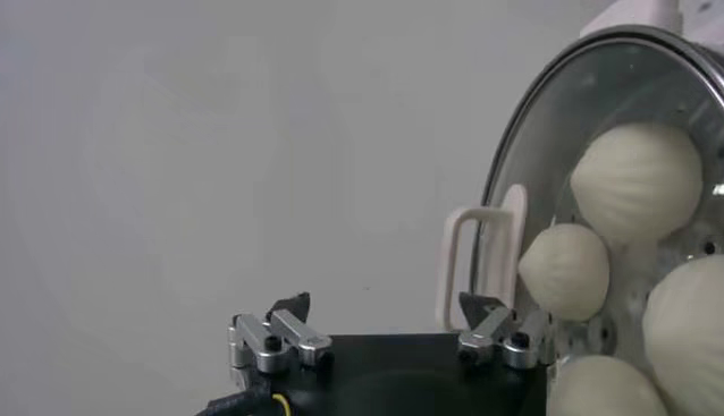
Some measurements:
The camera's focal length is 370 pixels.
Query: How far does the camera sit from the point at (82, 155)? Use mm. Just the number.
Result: 550
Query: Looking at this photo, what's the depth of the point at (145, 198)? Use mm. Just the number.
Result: 549
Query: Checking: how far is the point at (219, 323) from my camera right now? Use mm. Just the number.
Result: 540
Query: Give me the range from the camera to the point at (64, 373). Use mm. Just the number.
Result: 541
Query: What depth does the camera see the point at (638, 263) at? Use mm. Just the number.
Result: 252
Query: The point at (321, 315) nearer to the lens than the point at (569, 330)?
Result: No
